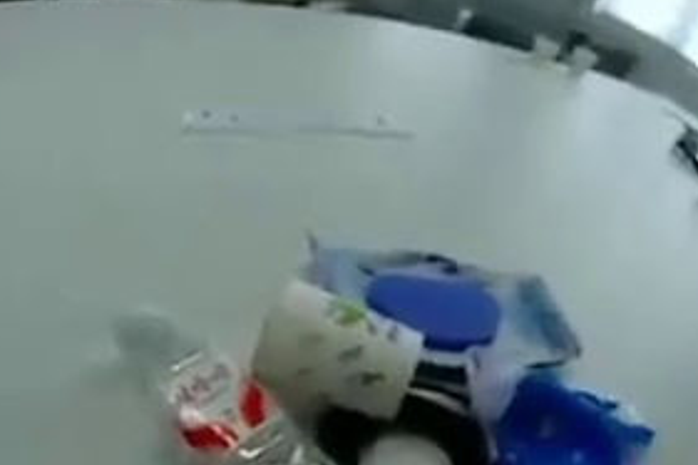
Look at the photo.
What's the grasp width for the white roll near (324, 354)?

I'd put it at 7.9 centimeters.

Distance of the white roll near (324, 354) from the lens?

Depth: 26.1 centimeters.

